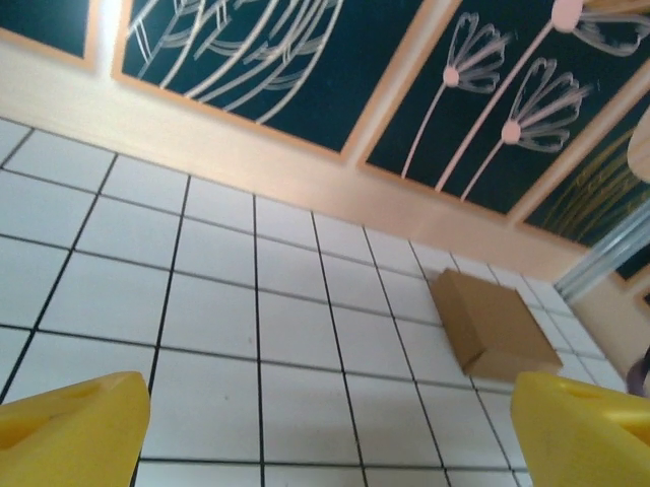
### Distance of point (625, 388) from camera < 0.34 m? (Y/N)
N

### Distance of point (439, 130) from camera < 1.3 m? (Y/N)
Y

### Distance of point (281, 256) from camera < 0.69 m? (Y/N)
Y

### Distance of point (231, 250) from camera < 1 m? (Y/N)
Y

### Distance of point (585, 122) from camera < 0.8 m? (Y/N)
Y

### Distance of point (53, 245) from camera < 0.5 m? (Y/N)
Y

